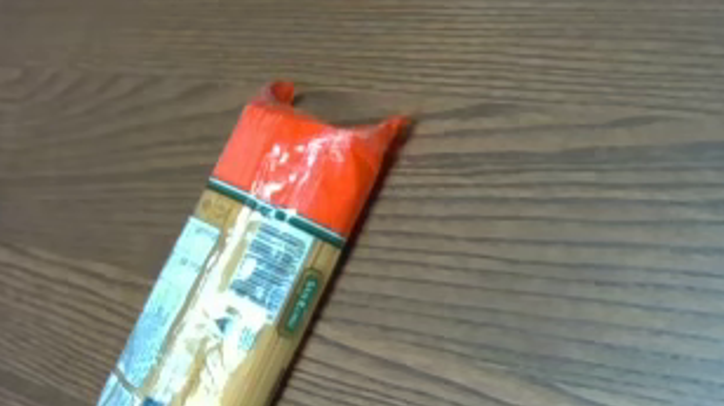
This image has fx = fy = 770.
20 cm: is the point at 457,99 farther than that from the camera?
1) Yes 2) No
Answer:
1
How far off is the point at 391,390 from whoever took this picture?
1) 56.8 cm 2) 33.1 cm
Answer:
2
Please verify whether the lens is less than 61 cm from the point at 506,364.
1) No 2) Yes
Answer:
2
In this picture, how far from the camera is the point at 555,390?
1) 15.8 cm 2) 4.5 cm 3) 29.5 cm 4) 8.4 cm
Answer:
3
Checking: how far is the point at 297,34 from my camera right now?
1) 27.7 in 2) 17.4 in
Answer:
2
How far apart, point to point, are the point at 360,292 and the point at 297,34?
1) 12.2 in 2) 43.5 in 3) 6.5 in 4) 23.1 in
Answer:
3
